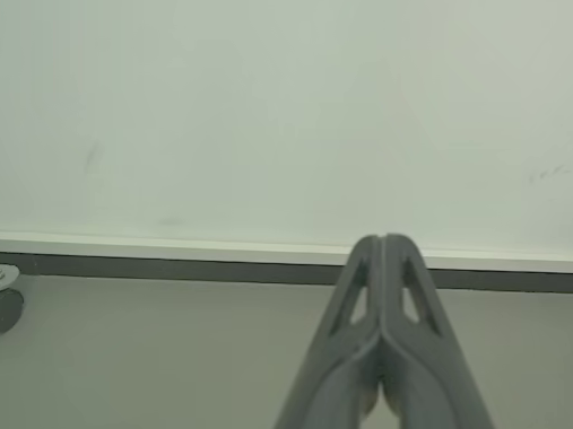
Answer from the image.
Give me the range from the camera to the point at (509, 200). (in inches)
27.7
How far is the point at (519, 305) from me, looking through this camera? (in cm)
77.2
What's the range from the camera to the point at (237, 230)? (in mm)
777
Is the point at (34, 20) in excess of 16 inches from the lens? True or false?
True.
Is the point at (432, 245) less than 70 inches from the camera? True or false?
True.
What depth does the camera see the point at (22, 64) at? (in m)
0.661
